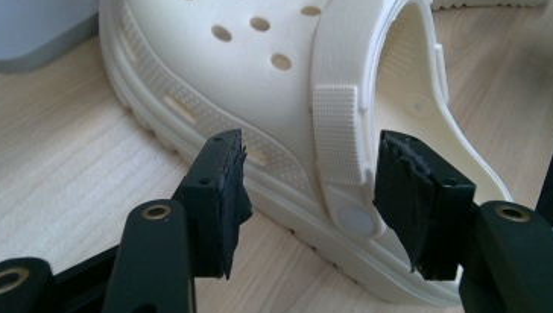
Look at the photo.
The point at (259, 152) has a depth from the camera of 14 centimetres.
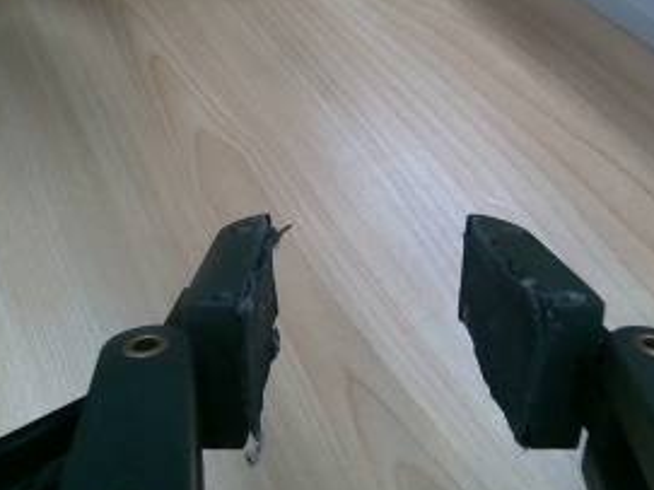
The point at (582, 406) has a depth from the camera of 8 centimetres.
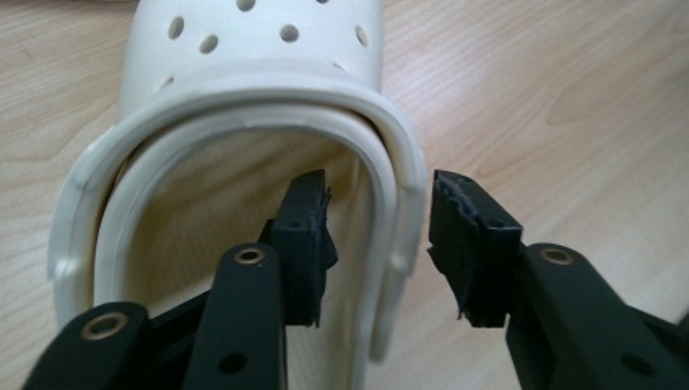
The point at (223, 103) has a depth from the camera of 8 centimetres.
